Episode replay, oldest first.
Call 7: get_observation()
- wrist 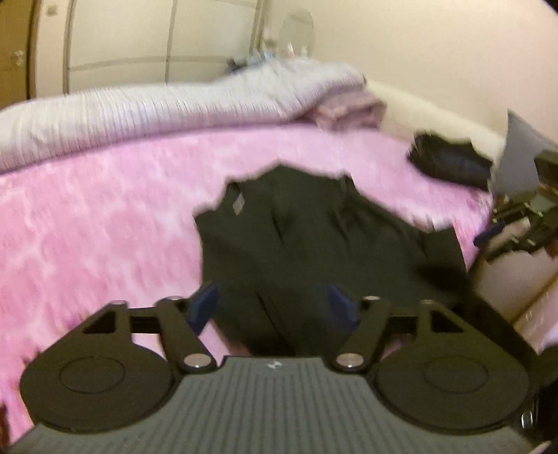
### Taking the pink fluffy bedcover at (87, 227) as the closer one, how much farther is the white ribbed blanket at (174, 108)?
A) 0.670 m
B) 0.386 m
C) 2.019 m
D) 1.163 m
B

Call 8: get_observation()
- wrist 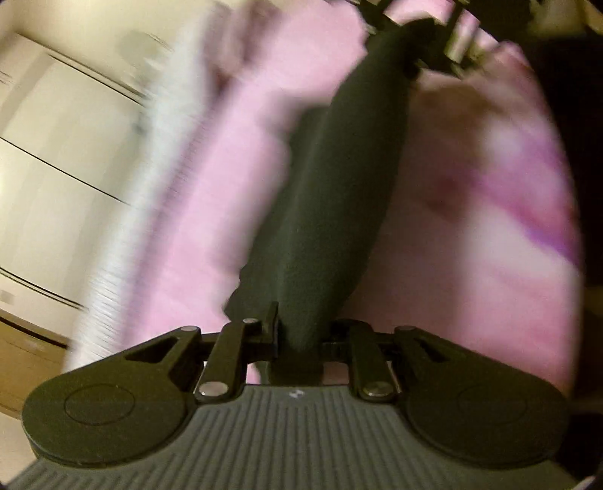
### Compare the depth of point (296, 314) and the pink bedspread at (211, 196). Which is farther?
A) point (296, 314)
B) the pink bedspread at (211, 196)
B

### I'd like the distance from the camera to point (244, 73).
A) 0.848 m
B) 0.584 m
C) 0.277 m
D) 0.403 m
A

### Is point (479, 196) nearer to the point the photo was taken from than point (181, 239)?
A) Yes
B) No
A

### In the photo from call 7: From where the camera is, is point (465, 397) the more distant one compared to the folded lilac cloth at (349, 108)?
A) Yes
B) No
B

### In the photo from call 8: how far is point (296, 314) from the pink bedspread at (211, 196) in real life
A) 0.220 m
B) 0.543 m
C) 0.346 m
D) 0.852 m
B

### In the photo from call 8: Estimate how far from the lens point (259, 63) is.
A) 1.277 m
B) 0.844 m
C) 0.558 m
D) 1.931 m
B

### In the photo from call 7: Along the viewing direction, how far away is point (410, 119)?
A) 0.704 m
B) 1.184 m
B

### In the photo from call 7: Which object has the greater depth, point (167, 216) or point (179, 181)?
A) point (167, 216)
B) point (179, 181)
B

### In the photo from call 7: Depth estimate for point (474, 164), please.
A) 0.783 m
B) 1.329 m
A

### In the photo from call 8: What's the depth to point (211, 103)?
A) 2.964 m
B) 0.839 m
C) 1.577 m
B

